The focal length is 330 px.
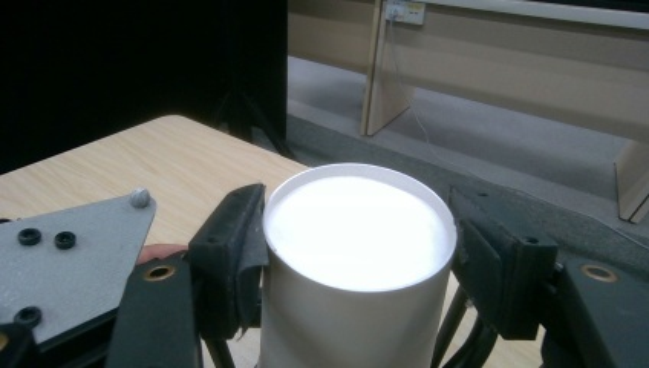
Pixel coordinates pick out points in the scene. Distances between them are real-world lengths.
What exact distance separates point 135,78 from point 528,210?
5.201 ft

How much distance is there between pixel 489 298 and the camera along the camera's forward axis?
0.077 meters

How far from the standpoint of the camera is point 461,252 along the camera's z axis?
0.287 ft

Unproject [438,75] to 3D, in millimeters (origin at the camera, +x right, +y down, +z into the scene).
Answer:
(486, -458, 1409)

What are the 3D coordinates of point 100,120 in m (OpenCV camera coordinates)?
(-0.698, -0.198, 1.030)

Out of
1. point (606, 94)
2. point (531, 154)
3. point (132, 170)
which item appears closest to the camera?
point (132, 170)

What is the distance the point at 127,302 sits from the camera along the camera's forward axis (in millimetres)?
57

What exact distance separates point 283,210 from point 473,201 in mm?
51

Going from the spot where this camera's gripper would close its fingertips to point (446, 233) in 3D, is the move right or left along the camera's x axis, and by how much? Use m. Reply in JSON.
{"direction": "right", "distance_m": 0.024}

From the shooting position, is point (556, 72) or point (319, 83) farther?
point (319, 83)

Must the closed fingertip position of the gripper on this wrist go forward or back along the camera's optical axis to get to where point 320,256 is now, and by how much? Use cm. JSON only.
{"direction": "back", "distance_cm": 3.1}

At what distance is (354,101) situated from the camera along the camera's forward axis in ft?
6.934

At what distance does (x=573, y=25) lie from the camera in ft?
3.544

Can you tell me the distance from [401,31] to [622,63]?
0.757m

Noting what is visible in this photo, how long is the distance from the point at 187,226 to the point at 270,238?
25.2 centimetres

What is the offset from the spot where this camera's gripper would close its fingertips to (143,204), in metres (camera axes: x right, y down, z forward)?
(-0.072, 0.001, 0.003)

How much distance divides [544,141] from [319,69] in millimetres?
1586

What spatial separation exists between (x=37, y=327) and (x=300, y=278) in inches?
2.44

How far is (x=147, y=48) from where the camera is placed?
106.8 cm

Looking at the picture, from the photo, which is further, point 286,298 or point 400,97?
point 400,97

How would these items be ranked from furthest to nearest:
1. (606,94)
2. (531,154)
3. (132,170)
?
1. (531,154)
2. (606,94)
3. (132,170)

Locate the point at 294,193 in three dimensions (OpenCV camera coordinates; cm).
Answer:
(-0.9, 0.3, 9.9)

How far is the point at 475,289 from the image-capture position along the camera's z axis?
0.271 ft

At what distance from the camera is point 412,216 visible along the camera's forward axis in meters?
0.094

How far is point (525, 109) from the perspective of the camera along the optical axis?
1283 mm

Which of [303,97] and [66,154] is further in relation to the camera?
[303,97]

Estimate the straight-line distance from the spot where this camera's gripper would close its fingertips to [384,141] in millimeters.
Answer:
1670
